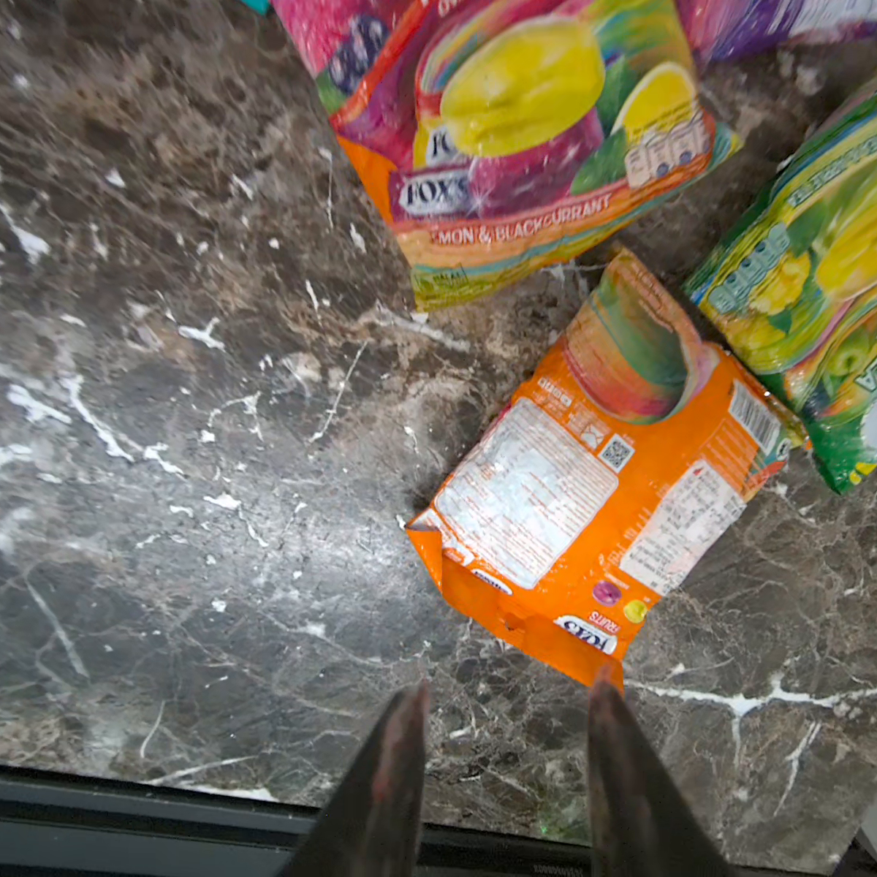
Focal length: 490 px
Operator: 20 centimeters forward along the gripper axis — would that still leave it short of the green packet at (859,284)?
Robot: nope
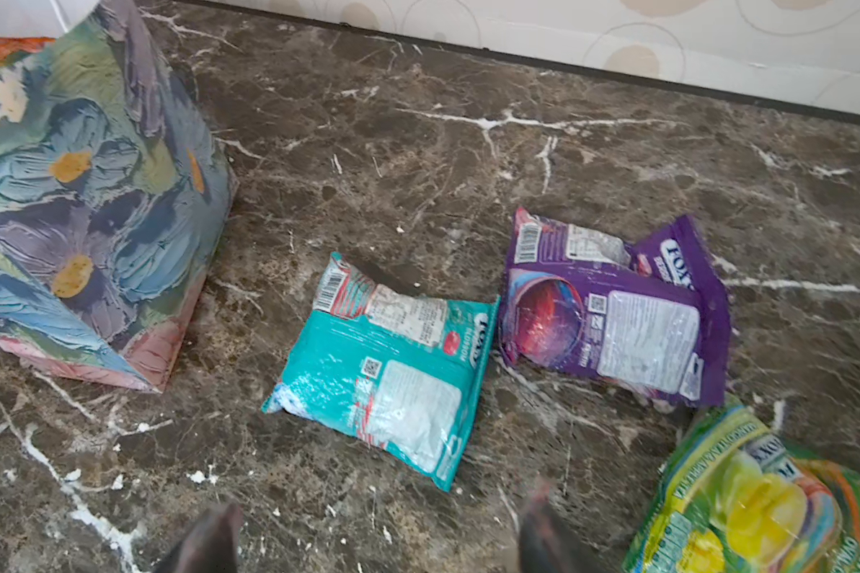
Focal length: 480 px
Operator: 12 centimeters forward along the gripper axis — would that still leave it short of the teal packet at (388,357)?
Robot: yep
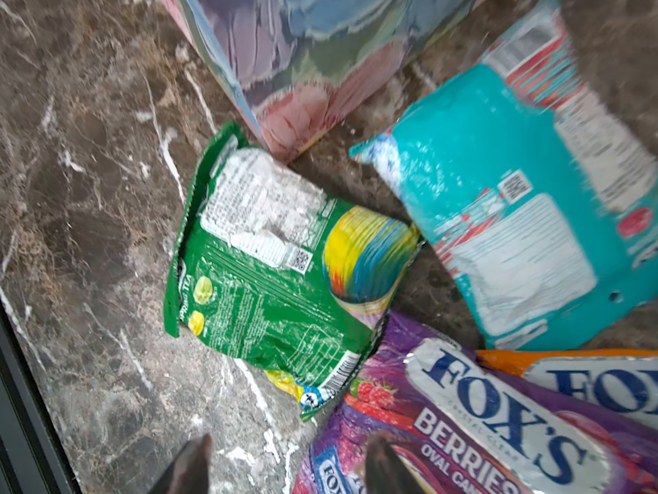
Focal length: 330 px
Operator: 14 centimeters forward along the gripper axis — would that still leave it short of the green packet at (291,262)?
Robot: nope
